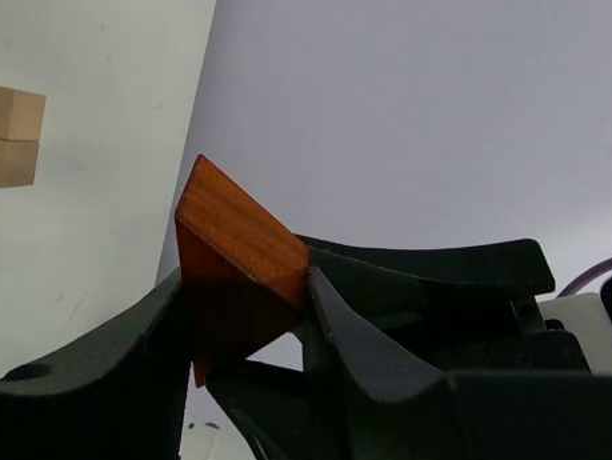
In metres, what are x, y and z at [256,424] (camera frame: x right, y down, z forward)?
(-0.014, 0.053, 0.143)

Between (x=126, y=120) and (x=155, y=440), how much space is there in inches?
23.07

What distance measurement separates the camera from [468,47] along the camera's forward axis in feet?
2.56

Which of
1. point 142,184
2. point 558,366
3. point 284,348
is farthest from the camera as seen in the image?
point 284,348

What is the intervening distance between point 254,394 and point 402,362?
0.07m

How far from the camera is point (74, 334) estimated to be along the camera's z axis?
0.65 metres

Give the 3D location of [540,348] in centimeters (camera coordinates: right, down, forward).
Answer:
(7.9, 4.0, 18.5)

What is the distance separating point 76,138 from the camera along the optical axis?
1.750 feet

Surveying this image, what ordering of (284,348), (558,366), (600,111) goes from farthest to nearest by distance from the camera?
(284,348)
(600,111)
(558,366)

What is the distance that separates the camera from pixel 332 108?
82.4 centimetres

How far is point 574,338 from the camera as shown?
0.18 m

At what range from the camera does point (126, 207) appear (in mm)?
687

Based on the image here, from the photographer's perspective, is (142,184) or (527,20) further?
(527,20)

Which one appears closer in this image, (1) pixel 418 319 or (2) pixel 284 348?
(1) pixel 418 319

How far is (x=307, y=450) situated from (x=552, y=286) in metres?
0.11

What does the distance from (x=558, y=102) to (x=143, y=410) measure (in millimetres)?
815

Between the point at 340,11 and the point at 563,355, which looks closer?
the point at 563,355

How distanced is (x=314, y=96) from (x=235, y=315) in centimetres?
73.1

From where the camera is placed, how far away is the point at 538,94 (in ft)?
2.54

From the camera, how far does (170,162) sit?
790mm

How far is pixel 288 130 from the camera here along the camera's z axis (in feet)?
2.75

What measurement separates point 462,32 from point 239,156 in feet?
1.28

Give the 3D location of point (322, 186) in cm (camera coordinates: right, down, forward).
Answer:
(2.5, -7.1, 84.5)
